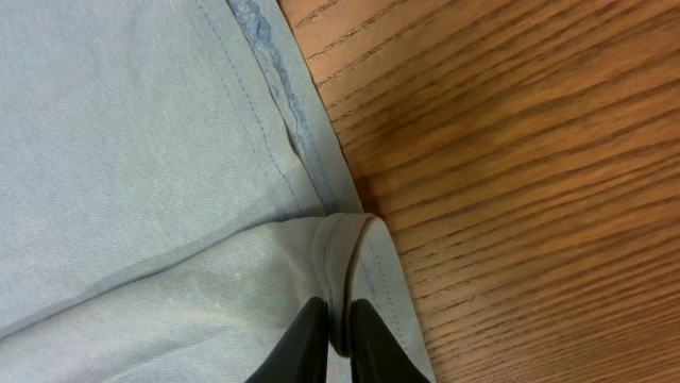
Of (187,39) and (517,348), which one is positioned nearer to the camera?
(187,39)

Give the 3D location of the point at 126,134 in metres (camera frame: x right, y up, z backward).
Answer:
(-0.086, 0.023, -0.141)

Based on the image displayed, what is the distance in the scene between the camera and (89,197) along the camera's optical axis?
0.150 metres

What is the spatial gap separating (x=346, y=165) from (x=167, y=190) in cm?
7.7

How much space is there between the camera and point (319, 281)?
0.478 feet

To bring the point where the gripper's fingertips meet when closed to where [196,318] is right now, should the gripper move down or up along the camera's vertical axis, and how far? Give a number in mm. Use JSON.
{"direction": "down", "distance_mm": 23}

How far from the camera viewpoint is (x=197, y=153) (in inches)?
5.54

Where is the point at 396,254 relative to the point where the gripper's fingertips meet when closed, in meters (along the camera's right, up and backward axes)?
(0.025, 0.008, -0.049)

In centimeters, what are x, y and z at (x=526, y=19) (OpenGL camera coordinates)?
(6.6, 5.9, -11.9)

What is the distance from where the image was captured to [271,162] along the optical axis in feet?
0.458

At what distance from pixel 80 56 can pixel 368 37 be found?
0.112 metres

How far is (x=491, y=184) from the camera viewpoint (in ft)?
0.446

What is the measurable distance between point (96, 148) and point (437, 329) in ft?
0.549

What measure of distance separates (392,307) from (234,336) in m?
0.075

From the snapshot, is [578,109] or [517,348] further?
[517,348]

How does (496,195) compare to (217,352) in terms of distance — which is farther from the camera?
(217,352)

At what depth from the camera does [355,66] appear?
12.7 centimetres

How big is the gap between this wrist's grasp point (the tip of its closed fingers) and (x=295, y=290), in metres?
0.059

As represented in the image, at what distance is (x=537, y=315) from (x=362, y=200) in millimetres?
93

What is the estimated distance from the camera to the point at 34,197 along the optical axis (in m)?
0.151

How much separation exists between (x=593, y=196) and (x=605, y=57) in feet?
0.168

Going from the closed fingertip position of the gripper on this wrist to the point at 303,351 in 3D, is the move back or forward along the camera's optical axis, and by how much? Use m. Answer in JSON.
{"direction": "back", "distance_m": 0.031}

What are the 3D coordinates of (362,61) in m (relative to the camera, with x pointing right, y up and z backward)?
(0.010, 0.047, -0.127)

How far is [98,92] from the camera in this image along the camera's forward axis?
13.6cm

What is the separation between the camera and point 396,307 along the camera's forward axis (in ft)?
0.495
